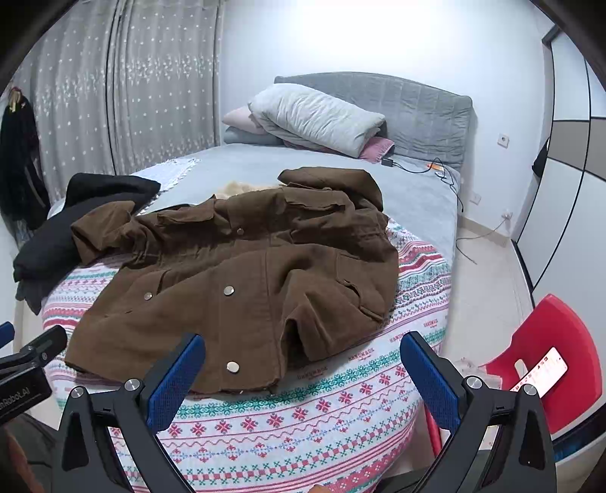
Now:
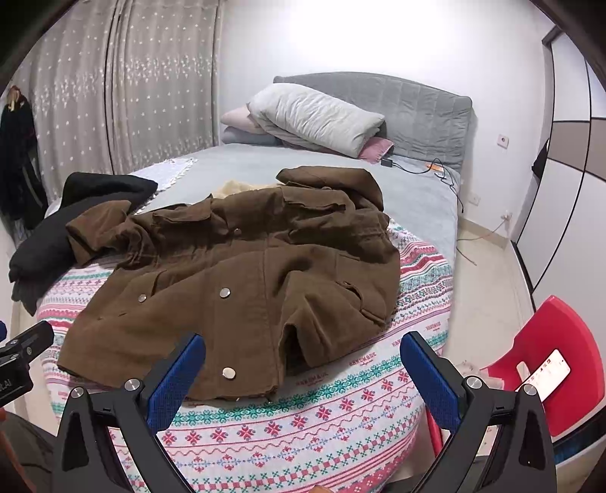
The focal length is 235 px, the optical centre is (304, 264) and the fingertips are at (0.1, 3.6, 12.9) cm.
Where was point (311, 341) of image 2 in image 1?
[311, 336]
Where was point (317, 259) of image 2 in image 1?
[318, 258]
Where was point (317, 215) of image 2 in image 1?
[318, 215]
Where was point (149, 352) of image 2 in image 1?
[156, 348]
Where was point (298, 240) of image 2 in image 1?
[299, 239]
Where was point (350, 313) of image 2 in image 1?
[350, 310]
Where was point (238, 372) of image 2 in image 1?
[242, 366]
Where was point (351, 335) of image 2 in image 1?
[350, 331]
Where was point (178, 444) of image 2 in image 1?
[183, 436]
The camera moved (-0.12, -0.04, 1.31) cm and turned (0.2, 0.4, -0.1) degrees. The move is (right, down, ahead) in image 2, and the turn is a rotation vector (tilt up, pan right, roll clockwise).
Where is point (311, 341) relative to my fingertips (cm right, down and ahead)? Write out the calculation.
In image 1: (311, 336)
Lens distortion: small
With the camera's turn undone = (311, 336) rotated by (-0.2, -0.4, 0.1) degrees = (309, 337)
Parallax in y = 337 - 341 = -4 px, too small to triangulate
Estimated depth ≈ 23.8 cm
Right of the camera ≈ 0.7 cm
Down from the camera ≈ 8.1 cm
Offset = (right, down, depth) - fingertips = (0.7, 8.1, 23.8) - (0.1, 3.6, 12.9) = (0.6, 4.5, 10.9) cm
Between the fingers? no
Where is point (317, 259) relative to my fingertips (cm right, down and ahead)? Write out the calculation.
In image 1: (318, 258)
Lens distortion: small
With the camera's turn undone = (318, 258) rotated by (-0.2, -0.4, 0.1) degrees = (316, 259)
Parallax in x = 316 - 317 = -1 px, too small to triangulate
Estimated depth ≈ 35.4 cm
Right of the camera = (x - centre x) × depth / focal length = (317 - 304) × 35.4 / 235 = 2.0 cm
Down from the camera = (y - centre y) × depth / focal length = (259 - 264) × 35.4 / 235 = -0.8 cm
Offset = (right, down, depth) - fingertips = (2.0, -0.8, 35.4) - (0.1, 3.6, 12.9) = (1.9, -4.4, 22.5) cm
Between the fingers? no
